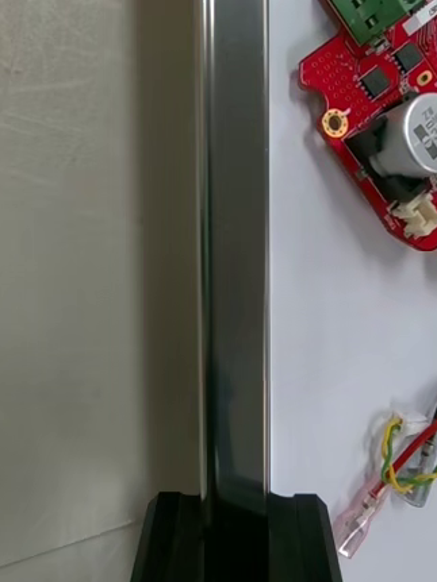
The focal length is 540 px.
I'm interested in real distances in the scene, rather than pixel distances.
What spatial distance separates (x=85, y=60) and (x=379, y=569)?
15.1 cm

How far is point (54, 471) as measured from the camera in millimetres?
114

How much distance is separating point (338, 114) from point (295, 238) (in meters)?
0.03

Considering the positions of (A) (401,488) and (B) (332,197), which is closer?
(B) (332,197)

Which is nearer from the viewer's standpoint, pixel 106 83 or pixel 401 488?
pixel 106 83

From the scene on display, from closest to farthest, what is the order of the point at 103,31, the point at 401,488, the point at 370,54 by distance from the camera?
the point at 103,31 → the point at 370,54 → the point at 401,488

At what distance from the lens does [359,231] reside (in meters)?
0.14

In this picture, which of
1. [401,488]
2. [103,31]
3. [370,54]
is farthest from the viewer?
[401,488]

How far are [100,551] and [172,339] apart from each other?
4.9cm

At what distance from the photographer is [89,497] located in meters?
0.12

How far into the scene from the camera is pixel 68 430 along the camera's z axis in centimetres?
11.4

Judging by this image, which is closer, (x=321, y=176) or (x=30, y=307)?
(x=30, y=307)

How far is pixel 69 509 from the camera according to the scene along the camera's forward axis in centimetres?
11.7

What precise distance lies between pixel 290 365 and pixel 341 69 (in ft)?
0.24

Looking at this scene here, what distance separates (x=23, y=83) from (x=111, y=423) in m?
0.07

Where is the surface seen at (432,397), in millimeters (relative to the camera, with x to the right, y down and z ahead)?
(61, 30, 152)

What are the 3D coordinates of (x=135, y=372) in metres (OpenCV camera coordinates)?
(-0.017, 0.017, 0.116)

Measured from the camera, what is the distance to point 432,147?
117 millimetres

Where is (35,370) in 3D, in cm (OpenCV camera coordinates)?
(-3.6, 1.6, 10.9)

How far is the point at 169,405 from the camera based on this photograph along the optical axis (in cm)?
12.0

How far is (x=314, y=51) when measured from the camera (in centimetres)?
11.9

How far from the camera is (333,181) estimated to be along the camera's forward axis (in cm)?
13.0

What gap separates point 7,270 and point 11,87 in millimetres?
34
